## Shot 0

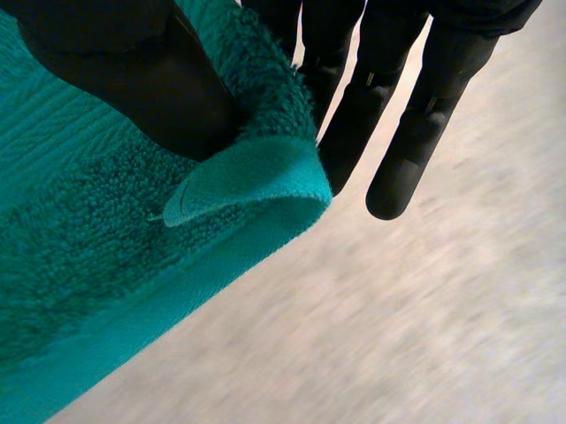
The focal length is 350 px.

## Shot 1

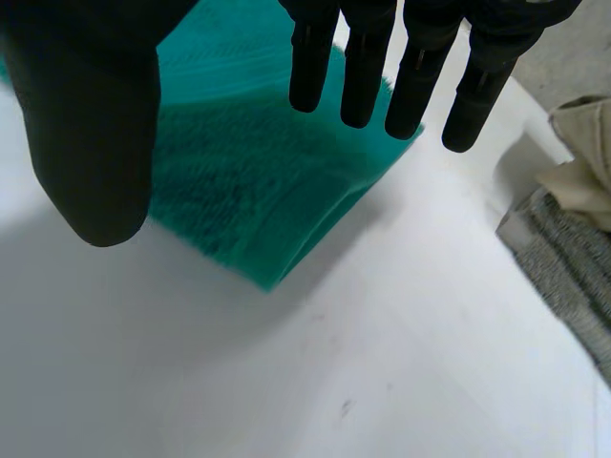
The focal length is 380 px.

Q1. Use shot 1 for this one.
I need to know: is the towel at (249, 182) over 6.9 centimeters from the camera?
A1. yes

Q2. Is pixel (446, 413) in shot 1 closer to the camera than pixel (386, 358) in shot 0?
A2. yes

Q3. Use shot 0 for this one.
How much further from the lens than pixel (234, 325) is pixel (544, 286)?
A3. 21.4 centimeters

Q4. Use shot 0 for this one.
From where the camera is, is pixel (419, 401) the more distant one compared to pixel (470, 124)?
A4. no

